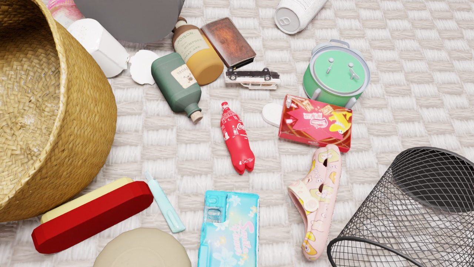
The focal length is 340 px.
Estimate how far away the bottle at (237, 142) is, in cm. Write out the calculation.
Endpoints: (225, 101), (248, 171)
Real span ≈ 13.4 cm
Apparent span = √((248 - 225)² + (171 - 101)²) = 74 px
Distance = focal length × real span / apparent span = 340 × 13.4 / 74 = 61.6 cm
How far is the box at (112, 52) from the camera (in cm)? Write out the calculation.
Endpoints: (67, 29), (153, 77)
Real span ≈ 18.4 cm
Apparent span = √((153 - 67)² + (77 - 29)²) = 98 px
Distance = focal length × real span / apparent span = 340 × 18.4 / 98 = 63.8 cm
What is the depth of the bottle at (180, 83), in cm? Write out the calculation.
Endpoints: (160, 57), (198, 121)
Real span ≈ 13.9 cm
Apparent span = √((198 - 160)² + (121 - 57)²) = 74 px
Distance = focal length × real span / apparent span = 340 × 13.9 / 74 = 63.9 cm
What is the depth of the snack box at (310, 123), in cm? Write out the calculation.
Endpoints: (281, 115), (351, 131)
Real span ≈ 13.7 cm
Apparent span = √((351 - 281)² + (131 - 115)²) = 72 px
Distance = focal length × real span / apparent span = 340 × 13.7 / 72 = 64.7 cm
